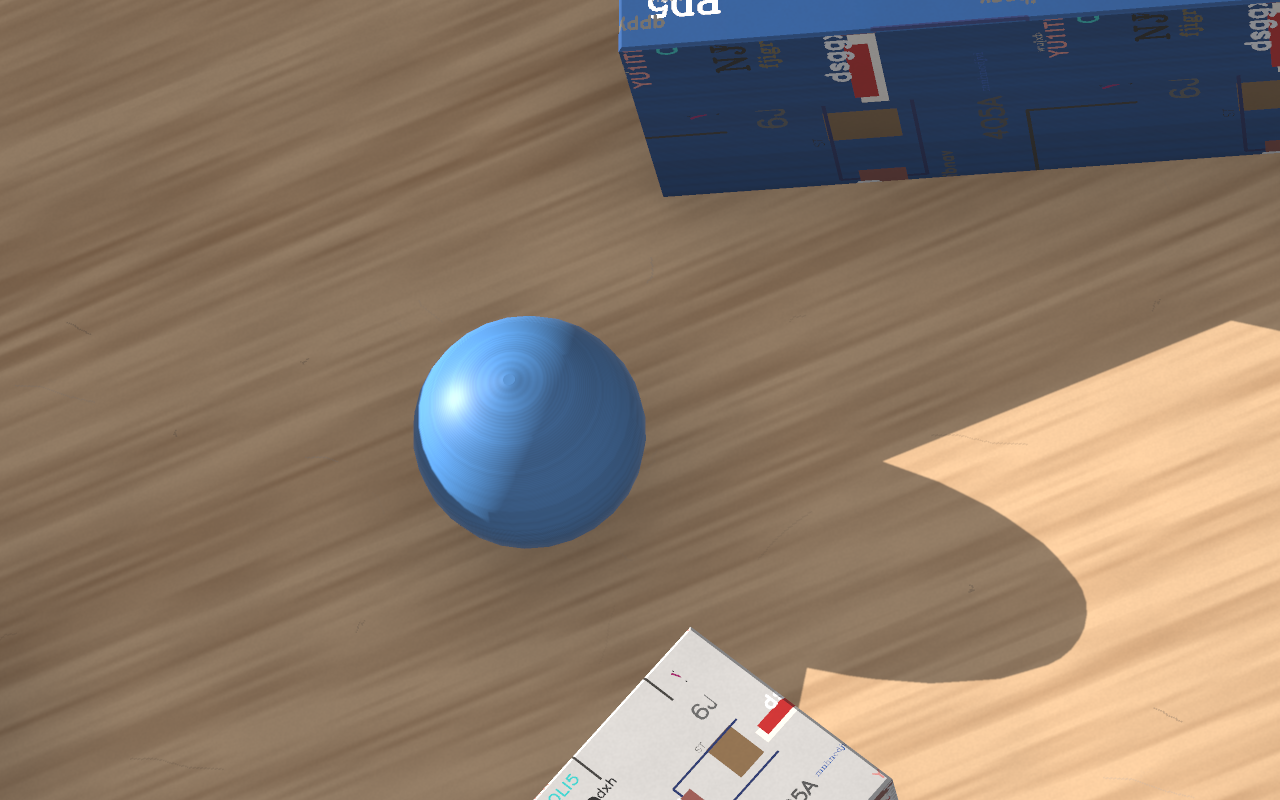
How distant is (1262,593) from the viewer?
49.10 inches

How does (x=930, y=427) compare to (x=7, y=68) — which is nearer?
(x=930, y=427)

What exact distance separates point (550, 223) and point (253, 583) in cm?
12.1

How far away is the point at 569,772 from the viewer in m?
1.17

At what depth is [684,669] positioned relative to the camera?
1.18m

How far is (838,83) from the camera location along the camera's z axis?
126.9 cm

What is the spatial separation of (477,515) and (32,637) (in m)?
0.12

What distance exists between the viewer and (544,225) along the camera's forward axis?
132.3 cm

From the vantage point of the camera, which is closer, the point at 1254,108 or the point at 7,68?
the point at 1254,108

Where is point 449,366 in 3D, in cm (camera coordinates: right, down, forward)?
(-4.6, -0.8, 125.1)

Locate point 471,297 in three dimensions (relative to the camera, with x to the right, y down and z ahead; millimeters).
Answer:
(-43, -26, 1317)

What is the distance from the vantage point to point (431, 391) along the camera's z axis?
1.25 metres

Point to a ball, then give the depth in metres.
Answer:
(529, 432), 1.236 metres

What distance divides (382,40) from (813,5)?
0.15 metres

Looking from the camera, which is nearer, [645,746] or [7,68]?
[645,746]

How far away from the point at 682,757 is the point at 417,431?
0.426ft

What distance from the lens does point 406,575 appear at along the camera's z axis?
4.214ft

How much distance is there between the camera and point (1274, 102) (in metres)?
1.28
